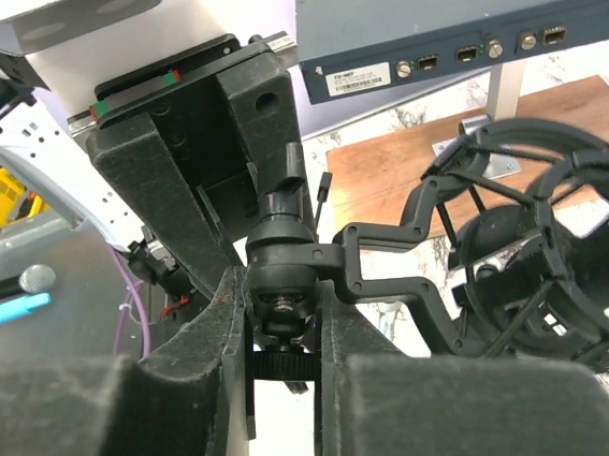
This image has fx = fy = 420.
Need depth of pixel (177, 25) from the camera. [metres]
0.128 m

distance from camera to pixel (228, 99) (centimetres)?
12.7 cm

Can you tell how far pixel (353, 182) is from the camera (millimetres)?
665 mm

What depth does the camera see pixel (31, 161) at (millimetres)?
434 mm

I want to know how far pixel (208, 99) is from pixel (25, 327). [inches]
30.0 in

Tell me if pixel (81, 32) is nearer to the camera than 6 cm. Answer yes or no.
no

